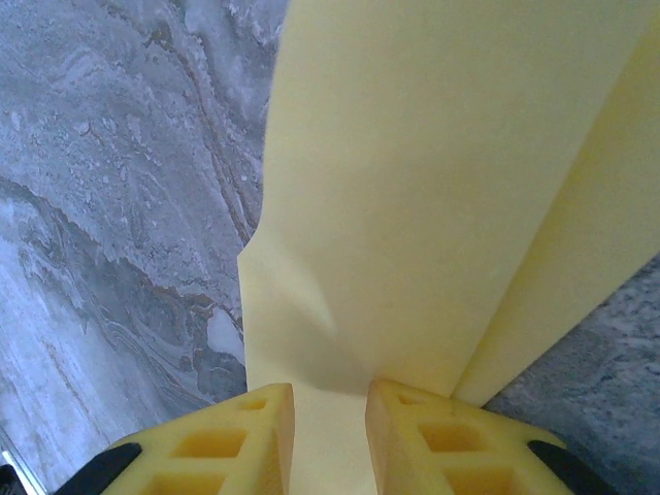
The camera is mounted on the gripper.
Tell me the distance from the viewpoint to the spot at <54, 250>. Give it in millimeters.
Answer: Close to 218 millimeters.
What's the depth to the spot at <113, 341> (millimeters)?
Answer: I'd say 193 millimeters.
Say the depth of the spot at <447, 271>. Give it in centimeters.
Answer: The depth is 7.7 centimeters.
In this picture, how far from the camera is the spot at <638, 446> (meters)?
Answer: 0.062 meters, roughly.
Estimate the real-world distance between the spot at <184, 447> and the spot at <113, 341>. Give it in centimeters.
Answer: Straight line: 15.1 centimeters.
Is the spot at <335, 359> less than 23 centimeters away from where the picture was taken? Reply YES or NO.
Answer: YES
